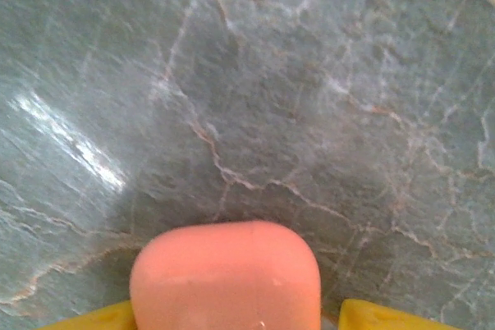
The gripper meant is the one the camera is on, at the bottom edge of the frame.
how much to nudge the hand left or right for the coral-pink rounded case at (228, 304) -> It's 0.4 cm left.
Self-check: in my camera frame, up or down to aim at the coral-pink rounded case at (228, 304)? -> Go up.
